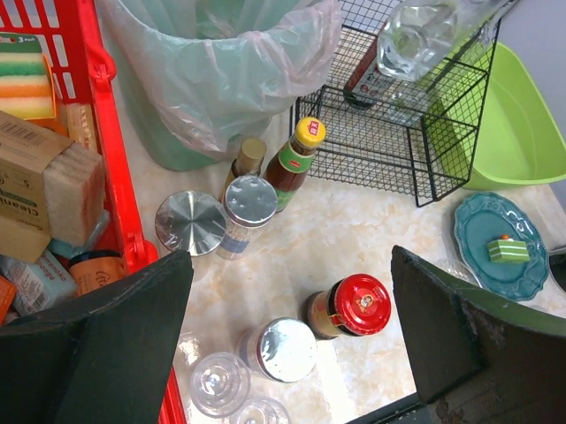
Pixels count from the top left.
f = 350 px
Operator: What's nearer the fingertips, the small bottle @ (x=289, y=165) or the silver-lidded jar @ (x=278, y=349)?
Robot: the silver-lidded jar
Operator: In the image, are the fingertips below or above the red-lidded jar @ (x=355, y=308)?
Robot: above
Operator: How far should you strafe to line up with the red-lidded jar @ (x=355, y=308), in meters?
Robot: 0.070m to the right
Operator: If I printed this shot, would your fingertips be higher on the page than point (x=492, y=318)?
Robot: yes
